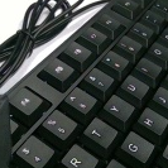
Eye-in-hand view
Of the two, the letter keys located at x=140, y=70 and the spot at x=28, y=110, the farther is the letter keys located at x=140, y=70.
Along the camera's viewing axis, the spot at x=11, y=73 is 7.1 inches out.
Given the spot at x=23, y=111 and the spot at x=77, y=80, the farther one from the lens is the spot at x=77, y=80.
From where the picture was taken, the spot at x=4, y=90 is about 6.8 inches away.
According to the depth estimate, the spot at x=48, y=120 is 5.5 inches from the camera.
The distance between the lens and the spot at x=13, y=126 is 5.3 inches.
